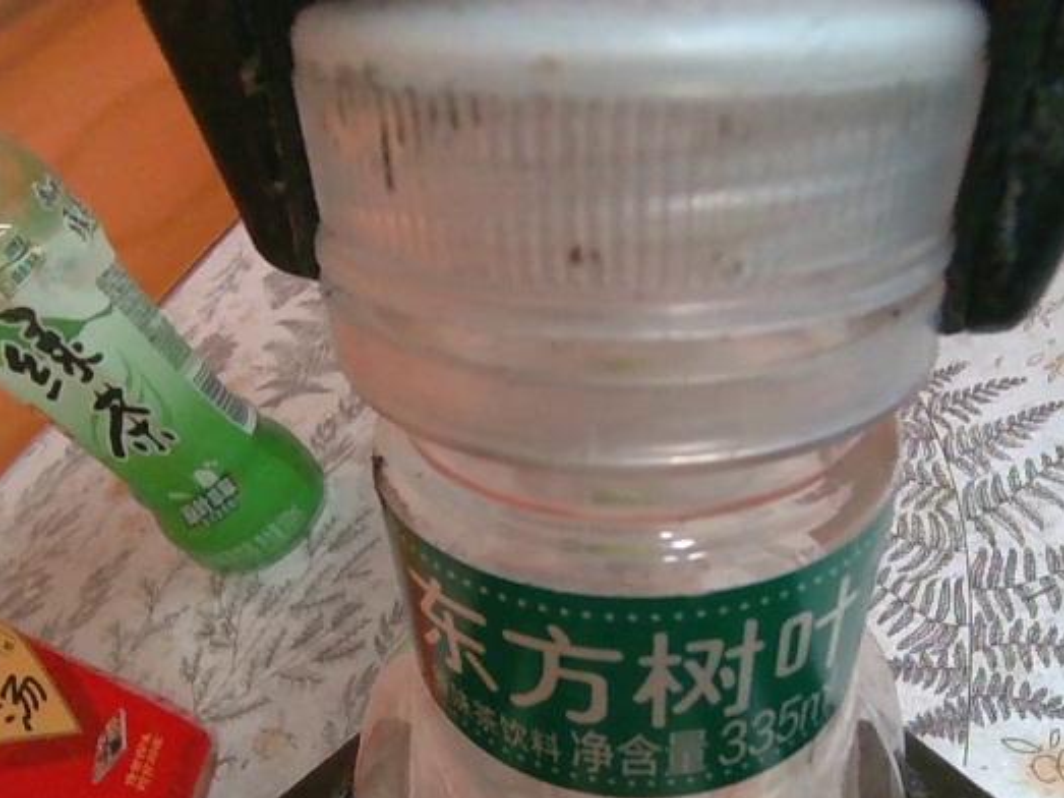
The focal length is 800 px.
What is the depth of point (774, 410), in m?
0.060
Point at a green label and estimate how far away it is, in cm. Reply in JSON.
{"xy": [619, 697], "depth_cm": 6.6}
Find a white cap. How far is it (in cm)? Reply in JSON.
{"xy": [631, 233], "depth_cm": 5.3}
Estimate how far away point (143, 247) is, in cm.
61.4
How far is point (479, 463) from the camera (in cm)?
6.4
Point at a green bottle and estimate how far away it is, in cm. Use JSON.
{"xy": [68, 334], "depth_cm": 25.7}
